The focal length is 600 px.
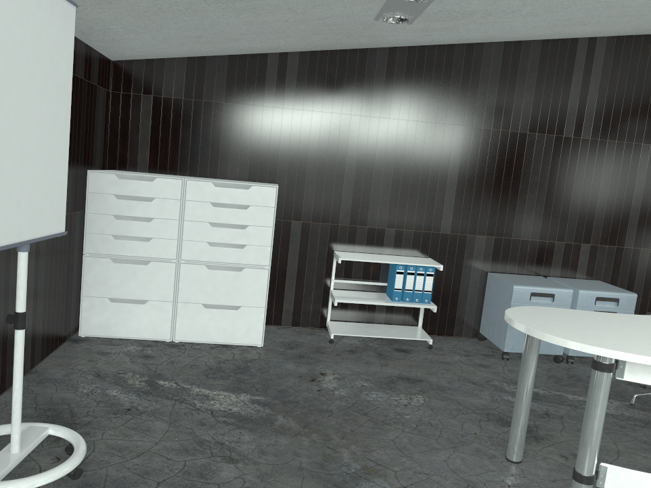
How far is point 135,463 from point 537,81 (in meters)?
4.08

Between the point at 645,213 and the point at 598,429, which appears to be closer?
the point at 598,429

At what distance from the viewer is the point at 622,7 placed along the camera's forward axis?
3.87 metres

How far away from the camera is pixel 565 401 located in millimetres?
3787

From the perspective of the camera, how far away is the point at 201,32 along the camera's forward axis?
3.84 metres

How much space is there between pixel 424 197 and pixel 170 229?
6.66 feet

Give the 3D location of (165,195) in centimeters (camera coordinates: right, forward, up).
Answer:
(-110, 413, 33)

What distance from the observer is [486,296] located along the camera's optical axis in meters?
4.99

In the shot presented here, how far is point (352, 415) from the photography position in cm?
329

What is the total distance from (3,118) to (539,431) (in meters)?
2.96

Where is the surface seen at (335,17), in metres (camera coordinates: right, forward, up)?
(0.06, 3.69, 1.39)

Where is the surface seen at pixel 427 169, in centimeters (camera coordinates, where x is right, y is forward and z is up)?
(83, 486, 60)

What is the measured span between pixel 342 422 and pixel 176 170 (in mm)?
2478

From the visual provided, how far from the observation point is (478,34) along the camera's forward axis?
4448 mm

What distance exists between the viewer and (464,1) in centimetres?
349

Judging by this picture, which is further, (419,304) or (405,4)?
(419,304)

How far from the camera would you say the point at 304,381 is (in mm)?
3744

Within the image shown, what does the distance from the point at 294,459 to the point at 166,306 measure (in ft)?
6.16

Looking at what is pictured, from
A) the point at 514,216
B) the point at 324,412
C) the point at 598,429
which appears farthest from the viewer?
the point at 514,216

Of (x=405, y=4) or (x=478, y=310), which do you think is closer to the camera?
(x=405, y=4)

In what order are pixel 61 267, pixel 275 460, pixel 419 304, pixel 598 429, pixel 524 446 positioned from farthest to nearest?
pixel 419 304 > pixel 61 267 > pixel 524 446 > pixel 275 460 > pixel 598 429

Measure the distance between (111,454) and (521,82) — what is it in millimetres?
4017

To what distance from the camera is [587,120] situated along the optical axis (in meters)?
4.92
